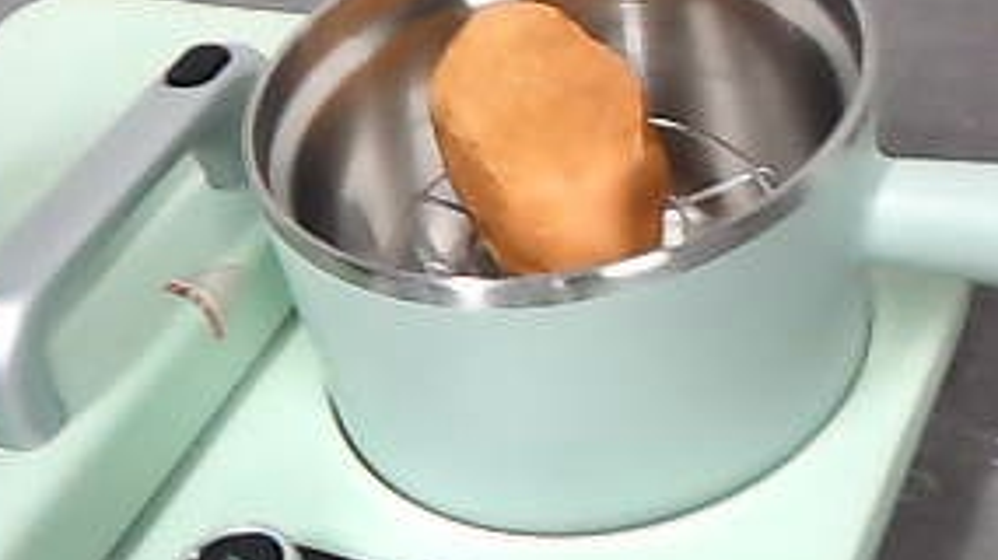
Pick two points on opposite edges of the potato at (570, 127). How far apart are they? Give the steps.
Real span: about 5.2 cm
Opposite edges: (450, 177), (644, 97)
Apparent span = sqrt((644 - 450)^2 + (177 - 97)^2) = 210 px
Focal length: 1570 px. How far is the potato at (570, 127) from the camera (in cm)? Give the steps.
Depth = focal length * real span / apparent span = 1570 * 5.2 / 210 = 38.9 cm
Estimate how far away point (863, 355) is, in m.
0.420
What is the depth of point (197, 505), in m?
0.433
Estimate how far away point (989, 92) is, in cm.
57.8
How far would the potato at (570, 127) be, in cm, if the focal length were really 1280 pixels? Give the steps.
Depth = focal length * real span / apparent span = 1280 * 5.2 / 210 = 31.7 cm
